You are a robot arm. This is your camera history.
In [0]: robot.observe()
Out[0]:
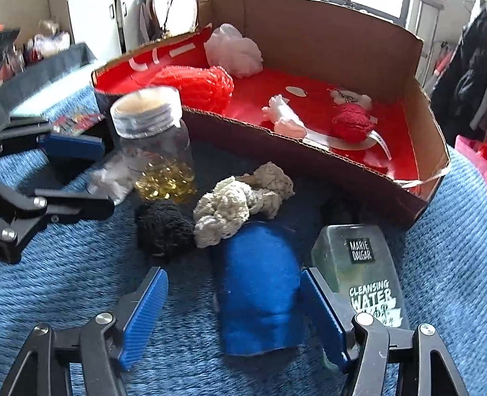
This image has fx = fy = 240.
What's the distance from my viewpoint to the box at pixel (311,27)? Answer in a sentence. Along the camera's viewing axis, the box at pixel (311,27) is 0.288 metres out.
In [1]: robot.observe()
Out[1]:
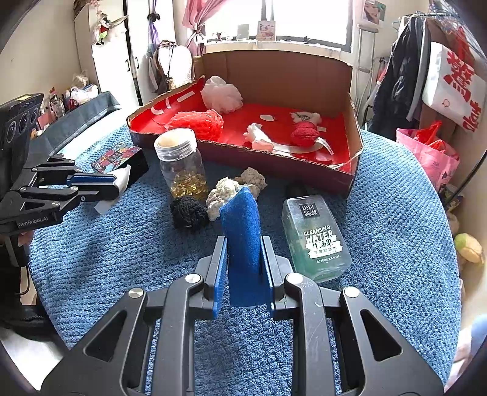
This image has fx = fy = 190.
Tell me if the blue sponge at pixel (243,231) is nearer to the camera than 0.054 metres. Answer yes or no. no
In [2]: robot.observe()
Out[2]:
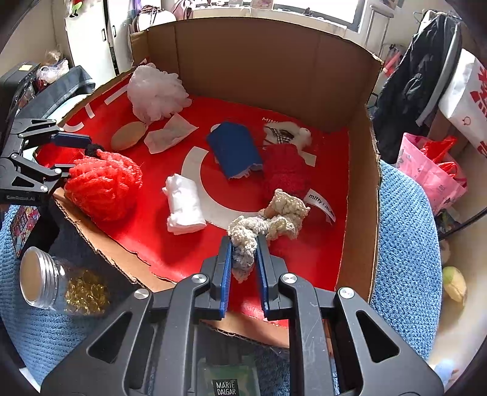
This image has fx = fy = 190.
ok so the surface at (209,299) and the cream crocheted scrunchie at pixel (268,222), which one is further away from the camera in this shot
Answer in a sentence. In this photo, of the surface at (209,299) and the cream crocheted scrunchie at pixel (268,222), the more distant one is the cream crocheted scrunchie at pixel (268,222).
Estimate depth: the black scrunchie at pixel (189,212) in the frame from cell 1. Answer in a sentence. From where the picture was taken, the black scrunchie at pixel (189,212) in the frame from cell 1 is about 0.169 metres away.
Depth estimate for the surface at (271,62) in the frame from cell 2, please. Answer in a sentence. From where the picture was taken, the surface at (271,62) in the frame from cell 2 is about 0.199 metres away.
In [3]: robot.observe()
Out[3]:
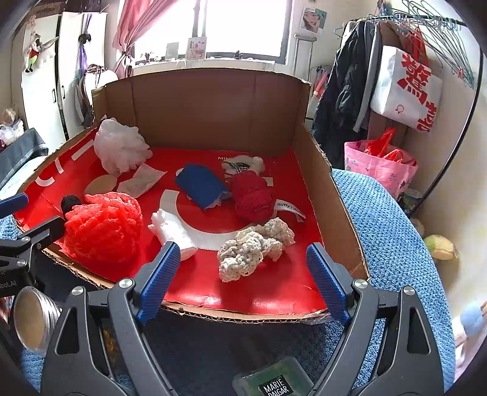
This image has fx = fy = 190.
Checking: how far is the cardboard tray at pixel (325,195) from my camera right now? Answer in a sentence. The z-distance from the camera to the cardboard tray at pixel (325,195) is 0.152 metres.
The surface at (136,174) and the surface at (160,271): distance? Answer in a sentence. The segment joining the surface at (136,174) and the surface at (160,271) has a length of 0.193 metres.
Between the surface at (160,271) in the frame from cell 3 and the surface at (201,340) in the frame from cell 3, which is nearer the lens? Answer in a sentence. Comparing the surface at (201,340) in the frame from cell 3 with the surface at (160,271) in the frame from cell 3, the nearer to the camera is the surface at (160,271) in the frame from cell 3.
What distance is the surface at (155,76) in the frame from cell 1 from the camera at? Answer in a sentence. The surface at (155,76) in the frame from cell 1 has a depth from the camera of 1.432 metres.
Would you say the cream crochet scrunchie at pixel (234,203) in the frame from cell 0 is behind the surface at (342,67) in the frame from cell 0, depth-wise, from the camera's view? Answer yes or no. no
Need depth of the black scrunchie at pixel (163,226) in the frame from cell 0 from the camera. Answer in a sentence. The estimated depth of the black scrunchie at pixel (163,226) in the frame from cell 0 from the camera is 0.123 metres.
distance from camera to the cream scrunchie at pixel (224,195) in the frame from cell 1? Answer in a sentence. Seen from the camera, the cream scrunchie at pixel (224,195) in the frame from cell 1 lies at a depth of 0.170 metres.
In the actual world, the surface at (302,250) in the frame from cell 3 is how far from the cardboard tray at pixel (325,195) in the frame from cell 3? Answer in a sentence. A string stretched from the surface at (302,250) in the frame from cell 3 to the cardboard tray at pixel (325,195) in the frame from cell 3 would measure 0.055 metres.
